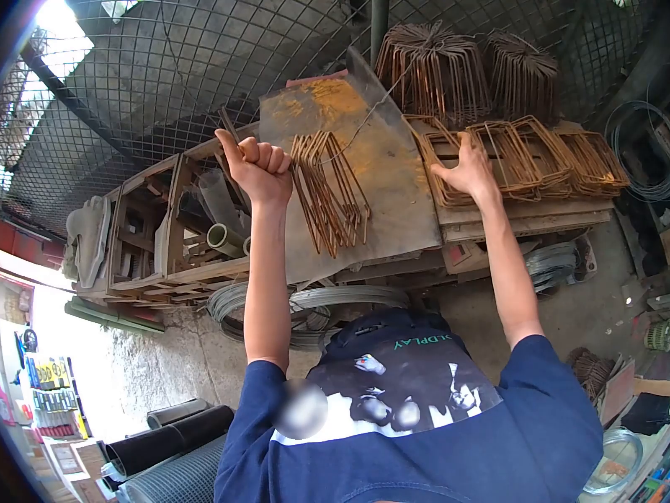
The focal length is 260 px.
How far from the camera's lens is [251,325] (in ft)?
1.167

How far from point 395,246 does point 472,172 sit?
0.666ft

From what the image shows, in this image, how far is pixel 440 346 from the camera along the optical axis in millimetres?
309

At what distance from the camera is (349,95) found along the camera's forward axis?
25.53 inches

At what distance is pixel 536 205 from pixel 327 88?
661 mm

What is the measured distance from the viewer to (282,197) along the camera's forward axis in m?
0.326

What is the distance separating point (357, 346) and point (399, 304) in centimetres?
59.8

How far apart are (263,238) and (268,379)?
190mm

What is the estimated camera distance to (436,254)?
2.513 feet

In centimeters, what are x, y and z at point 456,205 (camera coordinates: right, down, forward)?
(24.8, -9.5, 48.4)

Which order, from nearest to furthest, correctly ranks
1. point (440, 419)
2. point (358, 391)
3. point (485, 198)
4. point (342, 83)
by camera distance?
point (440, 419), point (358, 391), point (485, 198), point (342, 83)

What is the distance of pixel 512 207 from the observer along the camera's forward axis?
1.535 ft

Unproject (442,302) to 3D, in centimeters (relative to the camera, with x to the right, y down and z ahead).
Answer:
(66.1, 31.8, 148.2)

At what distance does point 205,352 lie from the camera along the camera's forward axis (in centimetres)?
157.7

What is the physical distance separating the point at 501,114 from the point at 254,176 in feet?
2.227

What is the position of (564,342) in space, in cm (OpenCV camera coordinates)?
(156.5, 64.9, 115.9)

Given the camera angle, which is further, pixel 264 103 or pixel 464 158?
pixel 264 103

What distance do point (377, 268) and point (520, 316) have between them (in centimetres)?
51.2

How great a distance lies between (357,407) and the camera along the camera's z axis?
23.0 cm

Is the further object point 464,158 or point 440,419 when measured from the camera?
point 464,158

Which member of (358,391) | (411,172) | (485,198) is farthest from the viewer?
(411,172)

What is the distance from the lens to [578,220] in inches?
18.30

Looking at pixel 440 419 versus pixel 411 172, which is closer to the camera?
pixel 440 419
